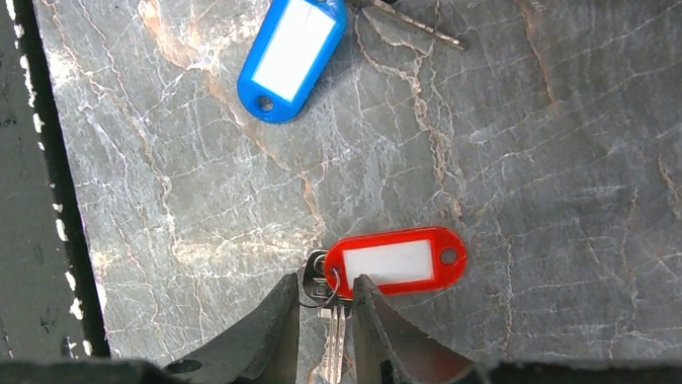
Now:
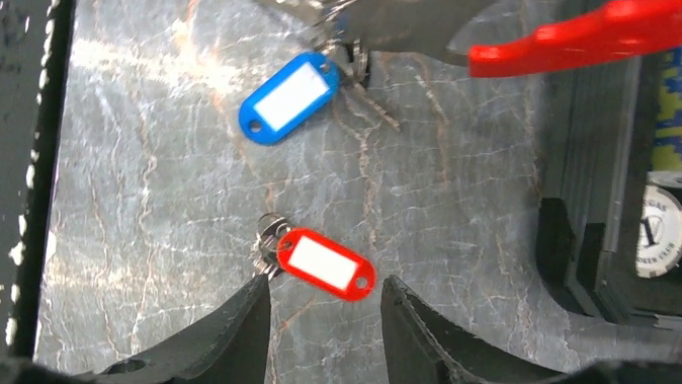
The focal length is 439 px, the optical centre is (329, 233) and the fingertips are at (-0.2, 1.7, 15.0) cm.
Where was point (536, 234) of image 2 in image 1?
out of view
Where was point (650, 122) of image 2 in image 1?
out of view
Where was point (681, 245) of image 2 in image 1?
out of view
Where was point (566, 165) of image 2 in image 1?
out of view
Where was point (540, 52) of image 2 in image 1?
out of view
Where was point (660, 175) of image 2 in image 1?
out of view
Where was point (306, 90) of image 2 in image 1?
[308, 33]
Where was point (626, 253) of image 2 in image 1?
out of view
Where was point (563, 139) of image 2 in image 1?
out of view
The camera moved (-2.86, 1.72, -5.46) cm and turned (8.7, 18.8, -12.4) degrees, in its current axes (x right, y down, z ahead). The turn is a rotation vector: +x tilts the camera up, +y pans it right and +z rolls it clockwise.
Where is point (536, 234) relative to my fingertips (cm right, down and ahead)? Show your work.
Match in image 1: out of view, so can't triangulate
Depth ≈ 22.0 cm
Right of the camera = (x - centre x) · depth / focal length = (536 - 329) · 22.0 / 439 = 10.4 cm
Down from the camera = (y - centre y) · depth / focal length = (234 - 233) · 22.0 / 439 = 0.1 cm
From the fingertips = (right, down, depth) - fingertips = (10.4, 0.1, 22.0) - (-0.2, 1.7, 15.0) = (10.6, -1.6, 7.0) cm
Between the fingers? no
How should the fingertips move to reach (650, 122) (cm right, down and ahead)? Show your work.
Match in image 1: out of view, so can't triangulate
Depth ≈ 16.6 cm
Right of the camera ≈ 12.3 cm
Down from the camera ≈ -4.3 cm
From the fingertips = (right, down, depth) - fingertips = (12.3, -4.3, 16.6) - (-0.2, 1.7, 15.0) = (12.5, -6.0, 1.6) cm
Between the fingers? no
